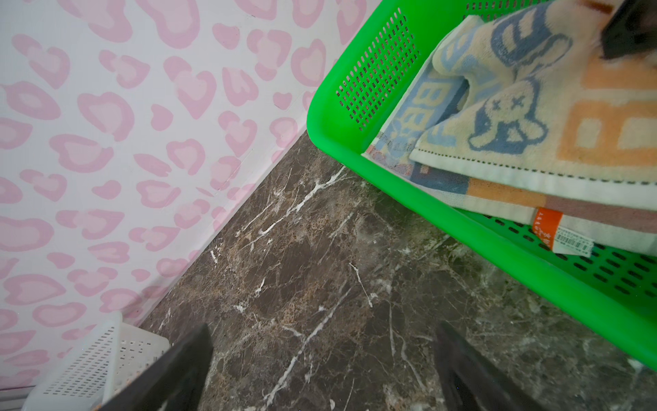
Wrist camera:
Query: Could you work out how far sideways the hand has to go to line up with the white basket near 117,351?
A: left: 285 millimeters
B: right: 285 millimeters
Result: A
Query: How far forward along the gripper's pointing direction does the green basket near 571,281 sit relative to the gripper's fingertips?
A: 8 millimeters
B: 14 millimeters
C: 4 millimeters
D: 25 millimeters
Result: D
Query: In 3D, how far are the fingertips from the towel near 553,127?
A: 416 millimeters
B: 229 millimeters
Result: B
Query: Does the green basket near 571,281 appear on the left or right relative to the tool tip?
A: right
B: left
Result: A
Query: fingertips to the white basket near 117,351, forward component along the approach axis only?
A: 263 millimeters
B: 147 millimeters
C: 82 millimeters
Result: B
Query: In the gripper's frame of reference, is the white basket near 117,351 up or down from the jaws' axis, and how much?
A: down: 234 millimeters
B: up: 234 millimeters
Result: A
